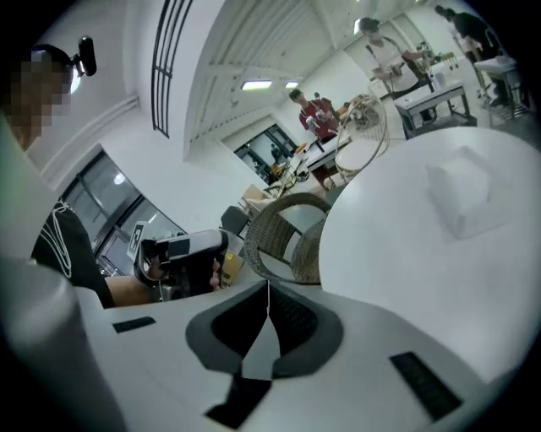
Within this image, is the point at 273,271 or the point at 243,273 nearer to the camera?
the point at 273,271

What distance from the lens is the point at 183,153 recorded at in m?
2.270

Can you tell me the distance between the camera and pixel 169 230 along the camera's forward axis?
2.333m

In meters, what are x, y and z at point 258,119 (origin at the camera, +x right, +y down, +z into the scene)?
(-0.467, -3.843, 4.181)

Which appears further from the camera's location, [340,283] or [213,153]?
[213,153]

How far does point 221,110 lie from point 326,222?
3.723 meters

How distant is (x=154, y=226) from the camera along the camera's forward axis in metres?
2.166

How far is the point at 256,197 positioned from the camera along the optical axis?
132.72 inches

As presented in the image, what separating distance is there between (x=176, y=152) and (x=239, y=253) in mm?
2729

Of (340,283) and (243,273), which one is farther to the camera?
(243,273)

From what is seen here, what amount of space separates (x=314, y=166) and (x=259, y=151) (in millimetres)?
3505

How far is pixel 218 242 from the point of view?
14.6 centimetres

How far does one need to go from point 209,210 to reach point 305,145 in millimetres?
4321

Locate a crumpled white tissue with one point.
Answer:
[461, 195]

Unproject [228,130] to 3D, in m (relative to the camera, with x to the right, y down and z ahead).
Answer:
(-1.274, -2.709, 3.341)

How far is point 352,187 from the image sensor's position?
308 mm

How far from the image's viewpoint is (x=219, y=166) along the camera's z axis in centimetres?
299.0

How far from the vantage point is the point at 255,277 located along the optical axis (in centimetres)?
158.6
